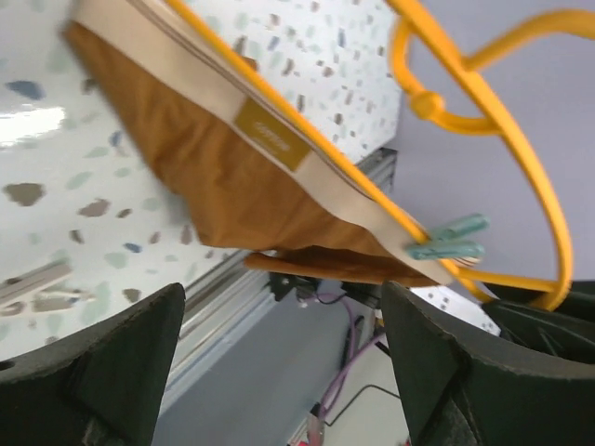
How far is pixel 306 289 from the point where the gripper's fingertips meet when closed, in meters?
0.418

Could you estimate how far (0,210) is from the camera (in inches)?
7.99

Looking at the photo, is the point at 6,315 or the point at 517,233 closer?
the point at 6,315

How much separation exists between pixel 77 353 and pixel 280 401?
2.078 ft

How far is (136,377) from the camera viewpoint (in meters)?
0.100

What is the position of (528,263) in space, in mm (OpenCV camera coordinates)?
(419, 70, 669)

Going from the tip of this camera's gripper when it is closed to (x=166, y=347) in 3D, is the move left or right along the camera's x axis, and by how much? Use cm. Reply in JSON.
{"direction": "left", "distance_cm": 3.9}

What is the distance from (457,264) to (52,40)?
0.911 ft

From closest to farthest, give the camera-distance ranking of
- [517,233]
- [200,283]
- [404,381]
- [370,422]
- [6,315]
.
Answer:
[404,381] < [6,315] < [200,283] < [517,233] < [370,422]

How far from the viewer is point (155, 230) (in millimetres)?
299

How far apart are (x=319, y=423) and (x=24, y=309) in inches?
29.08

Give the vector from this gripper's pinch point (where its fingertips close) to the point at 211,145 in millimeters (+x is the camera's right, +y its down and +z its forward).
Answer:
(-58, -83, 113)

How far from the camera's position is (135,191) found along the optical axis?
0.271 meters

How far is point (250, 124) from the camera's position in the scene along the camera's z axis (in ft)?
0.767

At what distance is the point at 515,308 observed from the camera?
23.5 cm

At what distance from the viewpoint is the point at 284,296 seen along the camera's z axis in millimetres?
528

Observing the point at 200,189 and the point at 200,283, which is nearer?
the point at 200,189

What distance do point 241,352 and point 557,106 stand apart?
582 millimetres

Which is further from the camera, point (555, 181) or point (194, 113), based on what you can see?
point (555, 181)

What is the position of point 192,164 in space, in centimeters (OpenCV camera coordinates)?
(-8.2, -4.5, 26.7)

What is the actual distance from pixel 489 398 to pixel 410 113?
672mm

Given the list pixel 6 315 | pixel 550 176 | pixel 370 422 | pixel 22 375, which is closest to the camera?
pixel 22 375

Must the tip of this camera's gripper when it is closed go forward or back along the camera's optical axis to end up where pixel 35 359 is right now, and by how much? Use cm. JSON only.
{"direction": "back", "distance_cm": 7.3}

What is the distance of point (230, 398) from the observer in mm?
488

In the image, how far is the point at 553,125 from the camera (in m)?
0.552

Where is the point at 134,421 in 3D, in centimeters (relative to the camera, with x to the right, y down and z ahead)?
(-4.7, 5.4, 9.9)

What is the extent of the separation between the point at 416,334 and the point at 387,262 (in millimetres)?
190
